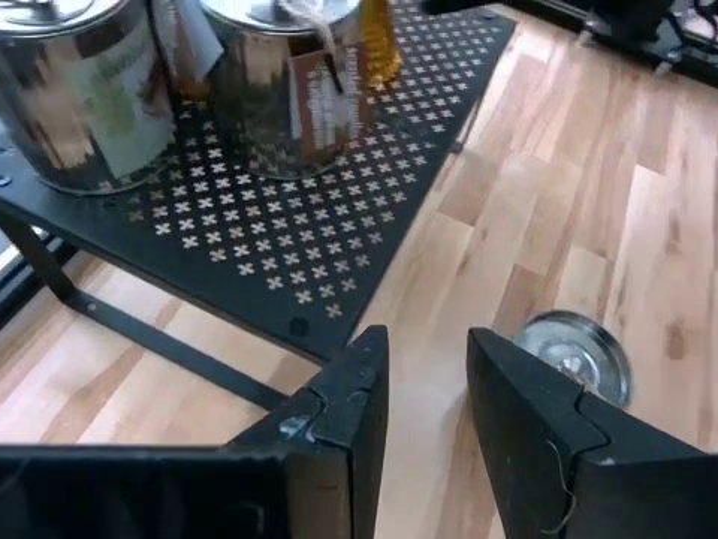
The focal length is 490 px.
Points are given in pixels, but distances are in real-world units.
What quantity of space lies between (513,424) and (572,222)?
0.438 metres

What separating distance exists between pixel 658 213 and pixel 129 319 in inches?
19.89

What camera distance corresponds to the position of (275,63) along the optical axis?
0.717 ft

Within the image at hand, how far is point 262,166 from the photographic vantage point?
26.8 cm

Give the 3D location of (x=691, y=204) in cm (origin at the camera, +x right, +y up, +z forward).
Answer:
(35.7, 7.0, 49.7)

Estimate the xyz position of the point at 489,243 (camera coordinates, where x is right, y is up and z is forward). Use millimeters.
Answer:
(122, 24, 444)

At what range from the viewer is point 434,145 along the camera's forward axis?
300 millimetres

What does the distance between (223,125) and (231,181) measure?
0.031 meters

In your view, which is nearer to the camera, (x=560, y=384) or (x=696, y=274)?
(x=560, y=384)

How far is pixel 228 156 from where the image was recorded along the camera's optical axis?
279 millimetres

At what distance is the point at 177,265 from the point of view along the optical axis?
23.9 cm

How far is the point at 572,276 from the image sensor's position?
0.434 m

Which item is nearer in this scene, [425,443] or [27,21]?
[27,21]

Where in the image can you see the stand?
[323,225]

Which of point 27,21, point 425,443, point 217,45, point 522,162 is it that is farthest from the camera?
point 522,162

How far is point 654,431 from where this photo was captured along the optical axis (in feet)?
0.198

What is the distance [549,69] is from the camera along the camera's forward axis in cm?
59.6

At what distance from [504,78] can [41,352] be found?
0.543 m
